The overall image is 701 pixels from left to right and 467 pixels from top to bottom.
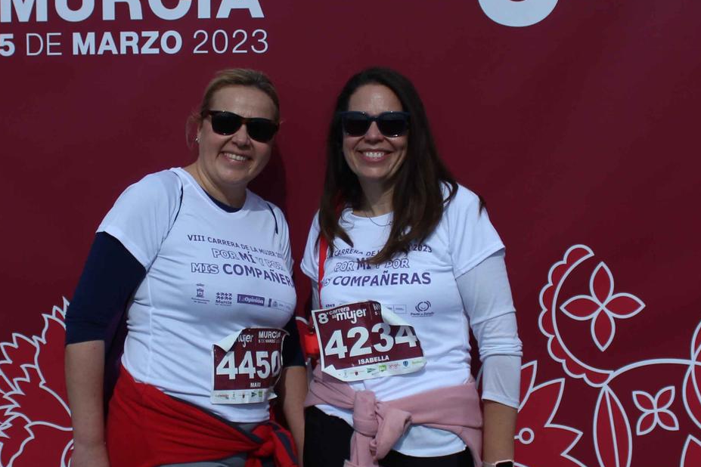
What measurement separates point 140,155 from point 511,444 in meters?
1.26

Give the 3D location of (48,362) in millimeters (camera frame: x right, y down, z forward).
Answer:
(-876, 373, 2622)

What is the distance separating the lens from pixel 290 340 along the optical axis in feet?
7.73

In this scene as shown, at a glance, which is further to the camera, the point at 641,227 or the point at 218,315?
the point at 641,227

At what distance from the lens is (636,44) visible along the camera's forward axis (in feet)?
8.18

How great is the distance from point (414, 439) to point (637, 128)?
40.6 inches

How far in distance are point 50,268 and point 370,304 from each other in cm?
101

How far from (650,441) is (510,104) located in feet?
3.24

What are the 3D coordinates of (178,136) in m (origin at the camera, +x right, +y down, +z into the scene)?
(-0.48, -0.27, 2.58)

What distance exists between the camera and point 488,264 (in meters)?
2.17

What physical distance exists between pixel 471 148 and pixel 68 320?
46.0 inches

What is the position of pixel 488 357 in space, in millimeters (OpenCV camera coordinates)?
(316, 288, 2176)

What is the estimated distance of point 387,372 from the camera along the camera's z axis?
2.15 m

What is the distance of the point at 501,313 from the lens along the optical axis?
217 centimetres

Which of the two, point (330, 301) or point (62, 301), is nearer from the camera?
point (330, 301)

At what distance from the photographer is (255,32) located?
8.35ft

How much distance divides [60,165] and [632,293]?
5.29 feet

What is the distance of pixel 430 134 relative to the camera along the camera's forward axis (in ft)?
7.49

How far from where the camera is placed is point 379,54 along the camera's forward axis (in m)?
2.53

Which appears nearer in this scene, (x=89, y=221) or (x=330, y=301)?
(x=330, y=301)

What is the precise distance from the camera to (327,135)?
254 centimetres
